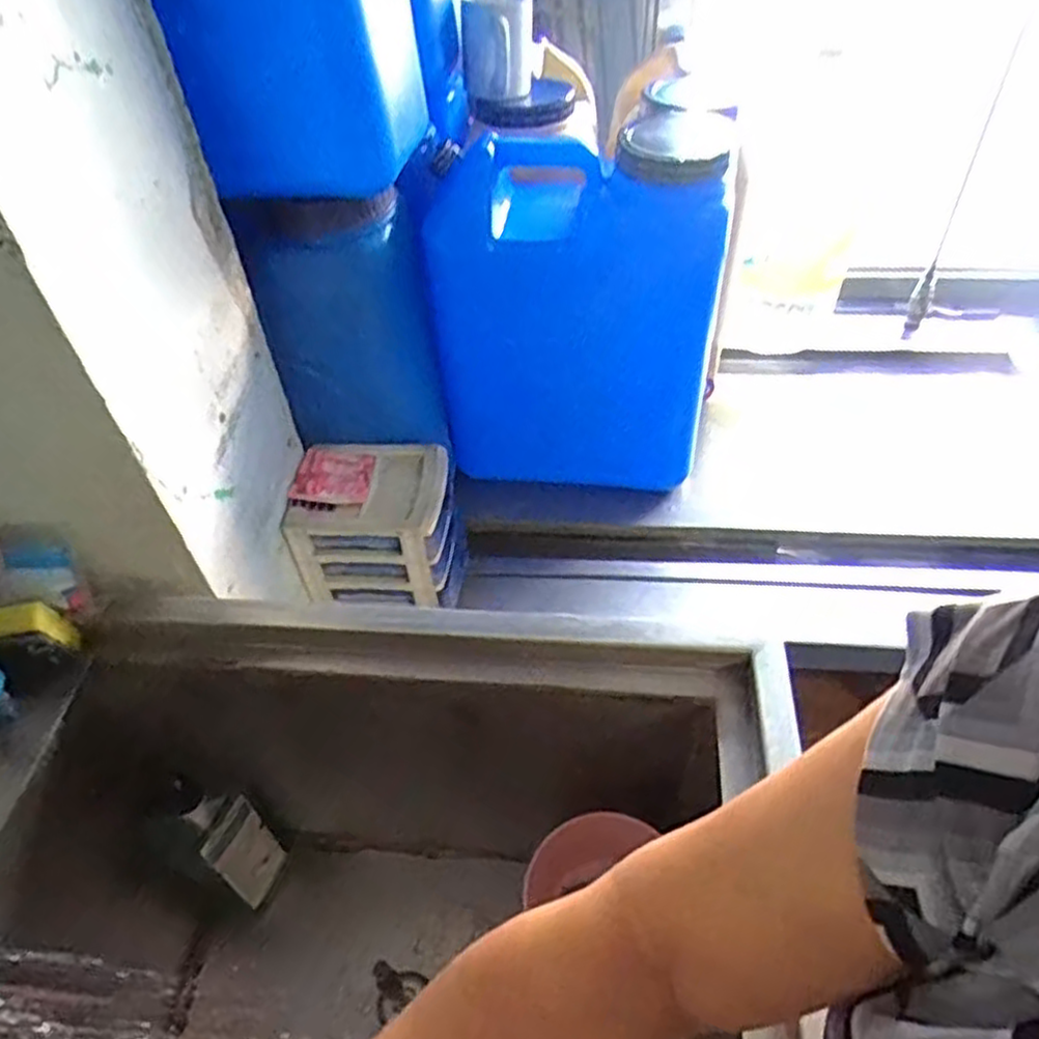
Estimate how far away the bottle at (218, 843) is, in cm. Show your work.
Edges: (152, 809), (280, 875)
Actual size ~ 15.0 cm
Apparent size = sqrt((280 - 152)**2 + (875 - 809)**2) = 144 px
Focal length ~ 760 px
Distance from the camera = focal length * actual size / apparent size = 760 * 15.0 / 144 = 79.2 cm
